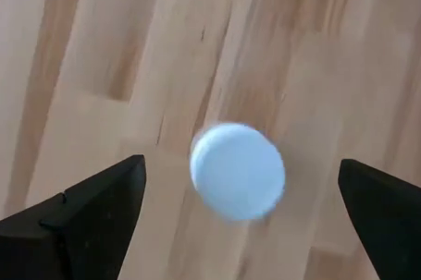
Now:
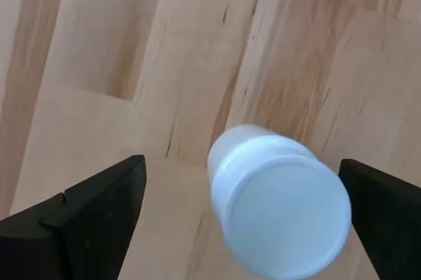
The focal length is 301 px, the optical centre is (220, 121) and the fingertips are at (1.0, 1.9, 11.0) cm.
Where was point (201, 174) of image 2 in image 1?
[184, 160]
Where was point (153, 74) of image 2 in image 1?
[146, 80]
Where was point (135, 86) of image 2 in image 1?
[132, 90]
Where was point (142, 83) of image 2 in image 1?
[138, 88]
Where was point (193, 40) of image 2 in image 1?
[179, 54]
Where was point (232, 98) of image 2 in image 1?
[209, 100]
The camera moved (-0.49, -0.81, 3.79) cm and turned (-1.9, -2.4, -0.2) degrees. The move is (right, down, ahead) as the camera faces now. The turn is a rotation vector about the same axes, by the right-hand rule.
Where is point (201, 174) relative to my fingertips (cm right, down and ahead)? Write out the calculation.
In image 1: (184, 160)
Lens distortion: small
Without the rotation = (184, 160) rotated by (1.9, 2.4, 0.2) degrees = (197, 150)
Parallax in y = 150 - 174 = -24 px
Pixels from centre = 150 - 121 = 29 px
Depth = (focal length * move down - pixels from centre * move ahead) / parallax = (301 * (-0.81) - 29 * 3.79) / (-24) = (-243.81 - 109.91) / (-24) = -353.72 / (-24) = 14.7 cm
Right of the camera = (x - centre x) * depth / focal length = (201 - 220) * 14.7 / 301 = -0.9 cm
Down from the camera = (y - centre y) * depth / focal length = (174 - 121) * 14.7 / 301 = 2.6 cm
Offset = (right, down, depth) - fingertips = (-0.9, 2.6, 14.7) - (1.0, 1.9, 11.0) = (-1.9, 0.7, 3.7) cm
Between the fingers? no
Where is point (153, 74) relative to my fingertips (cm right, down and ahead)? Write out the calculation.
In image 1: (146, 80)
Lens distortion: small
Without the rotation = (146, 80) rotated by (1.9, 2.4, 0.2) degrees = (159, 70)
Parallax in x = 159 - 153 = 6 px, too small to triangulate
Estimated depth ≈ 14.4 cm
Right of the camera = (x - centre x) * depth / focal length = (153 - 220) * 14.4 / 301 = -3.2 cm
Down from the camera = (y - centre y) * depth / focal length = (74 - 121) * 14.4 / 301 = -2.2 cm
Offset = (right, down, depth) - fingertips = (-3.2, -2.2, 14.4) - (1.0, 1.9, 11.0) = (-4.2, -4.1, 3.4) cm
Between the fingers? no
